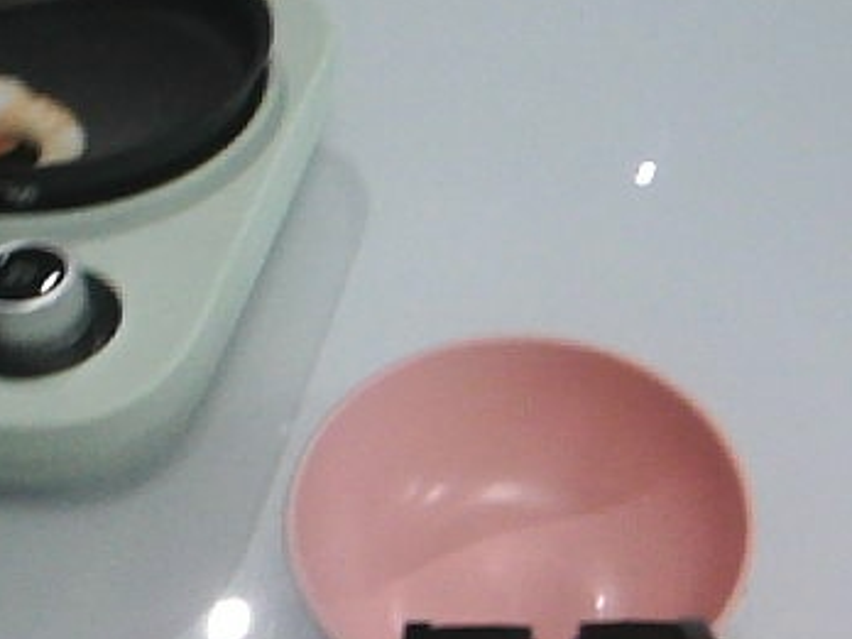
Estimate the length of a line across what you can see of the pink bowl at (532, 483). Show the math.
Actual size ≈ 13.6 cm
Edge pixels: (290, 506), (747, 513)
Apparent size = √((747 - 290)² + (513 - 506)²) = 457 px
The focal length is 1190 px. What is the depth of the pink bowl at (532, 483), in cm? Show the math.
Distance = focal length × actual size / apparent size = 1190 × 13.6 / 457 = 35.4 cm
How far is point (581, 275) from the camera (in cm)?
50.5
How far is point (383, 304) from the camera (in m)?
0.484
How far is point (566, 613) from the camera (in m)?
0.367
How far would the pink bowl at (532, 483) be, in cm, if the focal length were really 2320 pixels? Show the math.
Distance = focal length × actual size / apparent size = 2320 × 13.6 / 457 = 69.0 cm
